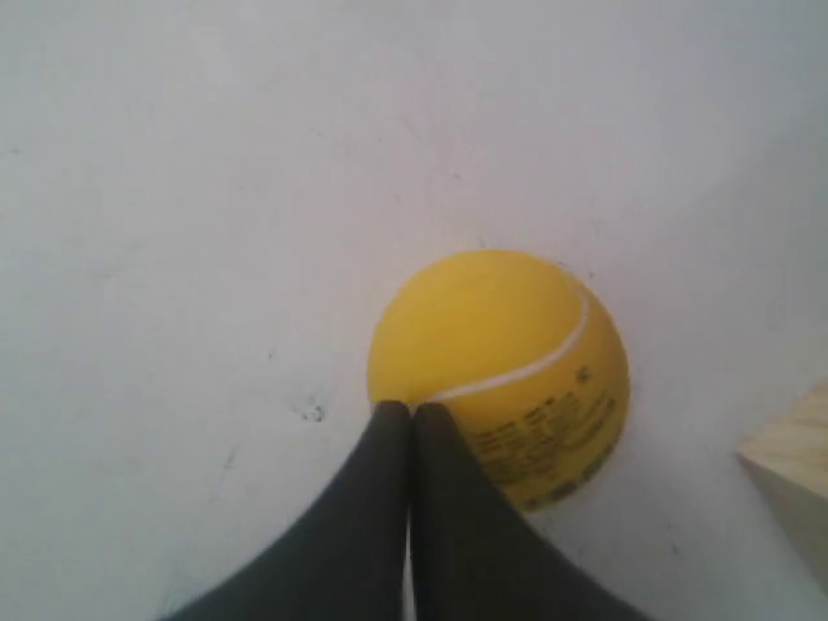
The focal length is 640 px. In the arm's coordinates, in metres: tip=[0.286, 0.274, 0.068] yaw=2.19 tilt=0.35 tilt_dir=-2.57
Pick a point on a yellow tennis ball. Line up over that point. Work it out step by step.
Yellow tennis ball: at (505, 351)
Going straight down, the gripper lands at: (403, 401)
Gap right in the image ≈ 0.019 m
Gap up in the image ≈ 0.018 m
Image right, in the arm's axes = (cos(yaw), sin(yaw)) = (cos(2.19), sin(2.19)) = (-0.580, 0.814)
Image up, in the arm's axes = (-sin(yaw), cos(yaw)) = (-0.814, -0.580)
Move = gap right · image right + gap up · image up = 0.019 · (-0.580, 0.814) + 0.018 · (-0.814, -0.580) = (-0.026, 0.005) m
New position = tip + move = (0.286, 0.274) + (-0.026, 0.005) = (0.260, 0.279) m
Distance to move = √((-0.026)² + 0.005²) = 0.026 m
Lined up already (within 0.02 m)? 0.026 ≥ 0.02, so no
